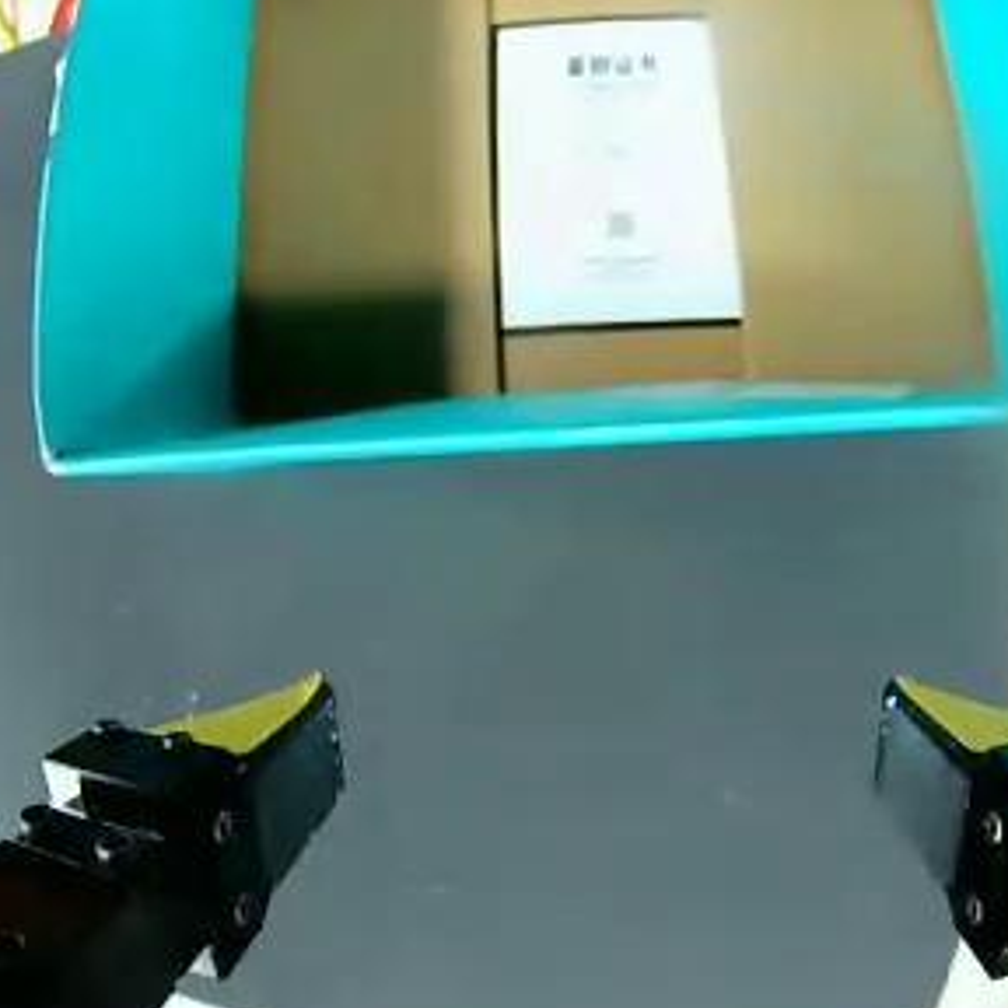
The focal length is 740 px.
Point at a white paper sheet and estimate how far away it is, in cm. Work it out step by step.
Pixel: (617, 169)
Endpoints: (498, 177), (729, 168)
Size in pixels = √((729 - 498)² + (177 - 168)²) = 231 px
Physical size ≈ 11.4 cm
Distance = focal length · physical size / size in pixels = 740 · 11.4 / 231 = 36.5 cm
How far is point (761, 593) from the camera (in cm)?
35.2
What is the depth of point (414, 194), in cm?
34.4
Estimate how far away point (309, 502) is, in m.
0.349
